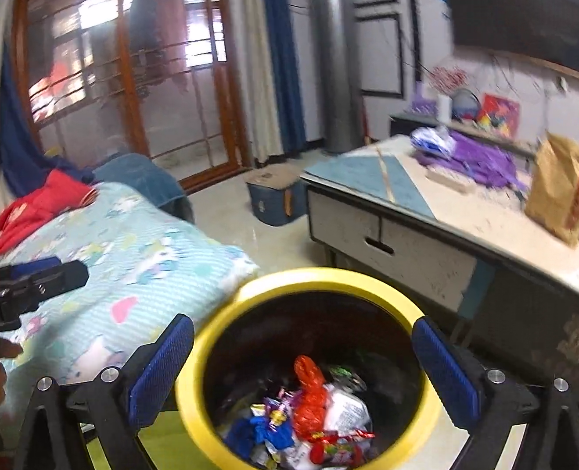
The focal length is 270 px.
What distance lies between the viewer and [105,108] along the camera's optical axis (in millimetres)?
1428

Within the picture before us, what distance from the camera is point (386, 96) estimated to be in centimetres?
203.5

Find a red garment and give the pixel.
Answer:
(24, 215)

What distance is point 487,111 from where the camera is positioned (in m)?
1.37

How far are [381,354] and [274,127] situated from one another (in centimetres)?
200.3

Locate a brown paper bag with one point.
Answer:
(562, 188)

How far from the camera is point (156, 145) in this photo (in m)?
1.84

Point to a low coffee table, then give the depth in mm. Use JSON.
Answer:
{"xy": [502, 236], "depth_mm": 473}

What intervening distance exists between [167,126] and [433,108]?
2028 mm

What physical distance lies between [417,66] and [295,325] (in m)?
2.23

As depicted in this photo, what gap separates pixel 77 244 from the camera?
388 mm

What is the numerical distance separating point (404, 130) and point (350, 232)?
124.0 cm

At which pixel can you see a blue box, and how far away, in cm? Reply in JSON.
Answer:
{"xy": [276, 197], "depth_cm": 133.9}

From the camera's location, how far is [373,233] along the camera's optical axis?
29.66 inches

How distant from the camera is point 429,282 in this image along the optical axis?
2.157 feet

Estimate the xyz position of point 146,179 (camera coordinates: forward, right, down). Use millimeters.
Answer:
(1003, -599, -237)

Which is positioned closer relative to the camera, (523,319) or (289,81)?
(523,319)

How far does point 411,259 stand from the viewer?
675 mm

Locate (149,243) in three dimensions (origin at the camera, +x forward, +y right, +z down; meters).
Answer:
(0.348, -0.200, 0.011)

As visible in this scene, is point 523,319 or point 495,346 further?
point 495,346

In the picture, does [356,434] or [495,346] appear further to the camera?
[495,346]

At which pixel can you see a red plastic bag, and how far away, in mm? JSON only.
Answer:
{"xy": [309, 407], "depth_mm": 346}
